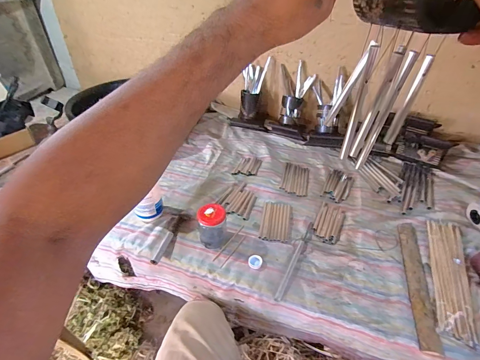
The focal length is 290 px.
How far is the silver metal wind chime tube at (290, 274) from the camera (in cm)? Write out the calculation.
Edge pixels: (303, 240), (276, 301)
True size ≈ 15.0 cm
Size in the image = √((303 - 276)² + (301 - 240)²) = 67 px
Depth = focal length × true size / size in the image = 290 × 15.0 / 67 = 64.9 cm
